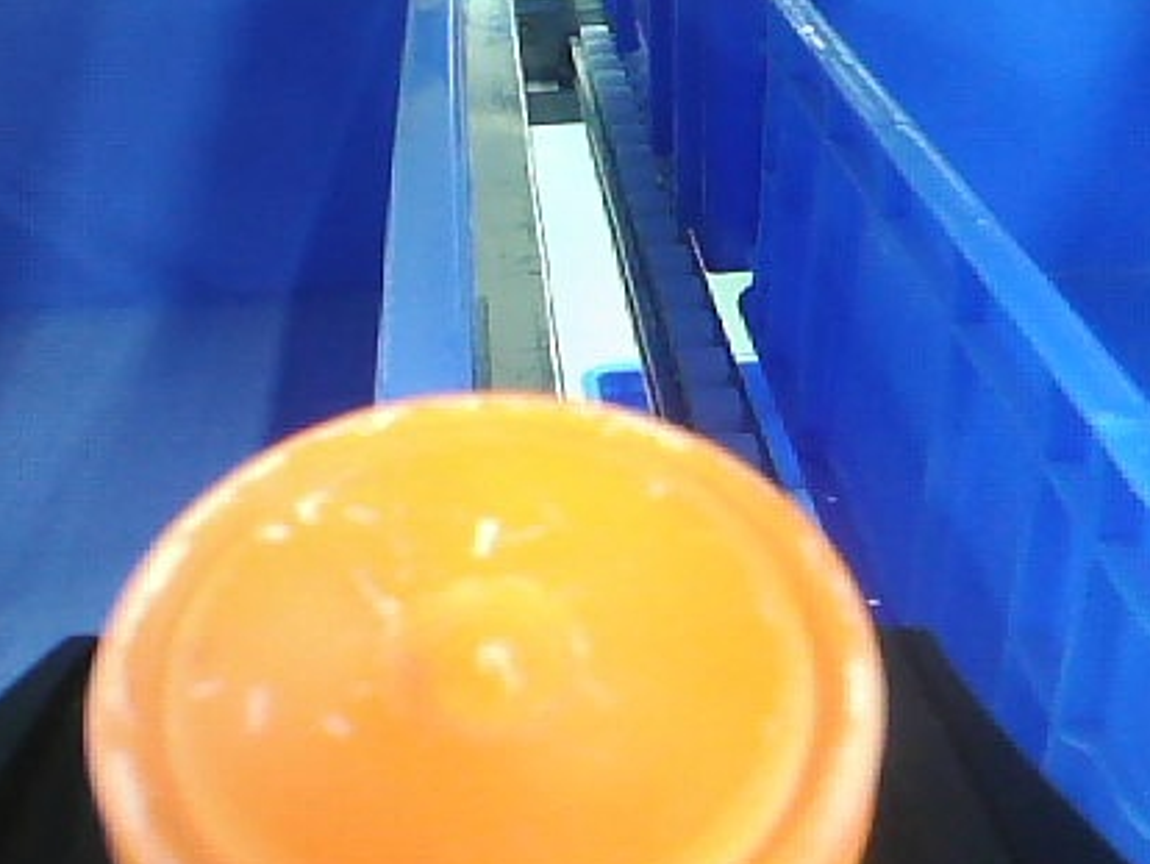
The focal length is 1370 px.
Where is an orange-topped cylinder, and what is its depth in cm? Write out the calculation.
Position in the image: (484, 673)
Endpoints: (90, 725), (884, 725)
Size in the image = 884 - 90 = 794 px
Real size ~ 4.7 cm
Depth = focal length * real size / size in the image = 1370 * 4.7 / 794 = 8.1 cm
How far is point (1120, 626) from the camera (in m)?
0.270
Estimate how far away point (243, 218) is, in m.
0.617
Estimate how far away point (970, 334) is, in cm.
33.5
